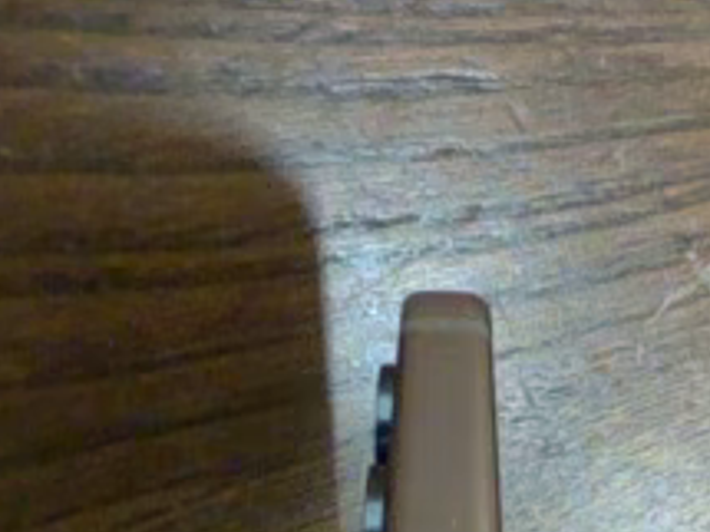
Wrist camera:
**Estimate the camera's range to the surface at (21, 470). (Unit: inches) Digits only.**
3.6

**Estimate the camera's range to the surface at (368, 120). (Unit: inches) Digits only.**
3.9

**Estimate the camera's range to the surface at (582, 74). (Unit: inches) Digits only.**
4.4

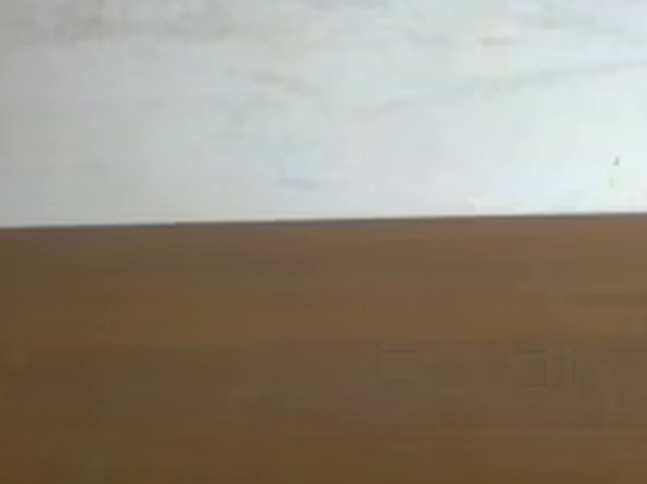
**Estimate the camera's range to the surface at (304, 257). (Unit: inches) Digits only.**
23.0

**Estimate the camera's range to the surface at (60, 88). (Unit: inches) Digits only.**
24.0

**Estimate the camera's range to the surface at (117, 279). (Unit: inches) Digits only.**
22.5

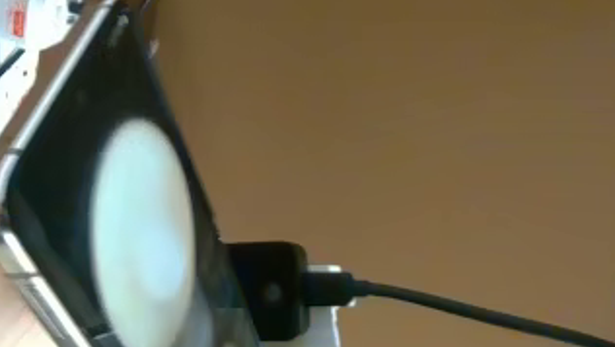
**Estimate the camera's range to the surface at (349, 154). (Unit: inches) Digits only.**
32.3

**Estimate the camera's range to the surface at (63, 158). (Unit: inches) Digits only.**
4.3

**Estimate the camera's range to the surface at (10, 32). (Unit: inches) Digits only.**
15.5

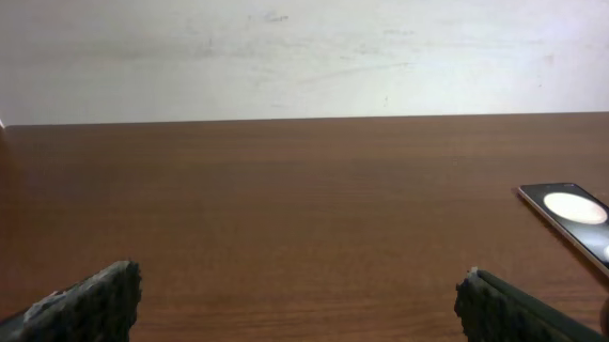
**Estimate the camera's range to the surface at (249, 300). (Unit: inches) Digits only.**
11.7

**Estimate the camera's range to the surface at (447, 245). (Unit: inches) Digits only.**
13.6

**Estimate the camera's range to the surface at (305, 42). (Unit: inches) Digits only.**
21.9

